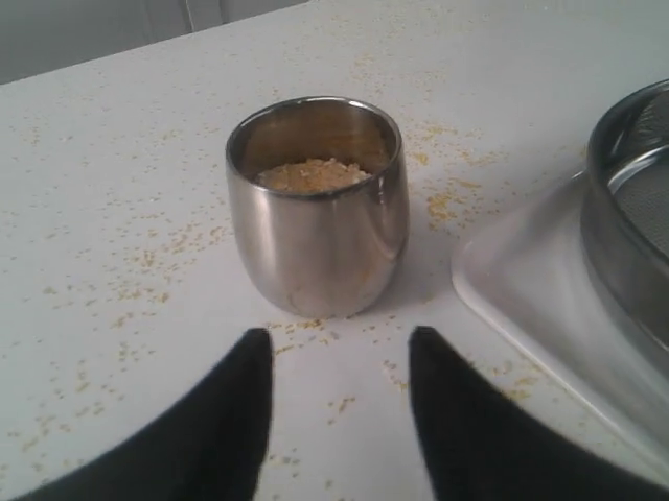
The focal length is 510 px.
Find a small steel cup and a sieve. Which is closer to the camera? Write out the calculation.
Small steel cup: at (321, 255), depth ≈ 18.9 cm
Sieve: at (625, 124), depth ≈ 25.2 cm
Comparison: 18.9 < 25.2
Closer: small steel cup
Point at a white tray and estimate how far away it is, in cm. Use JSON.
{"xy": [521, 270], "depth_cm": 23.6}
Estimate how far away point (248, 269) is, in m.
0.214
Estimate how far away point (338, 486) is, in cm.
17.6
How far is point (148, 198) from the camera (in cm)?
29.8
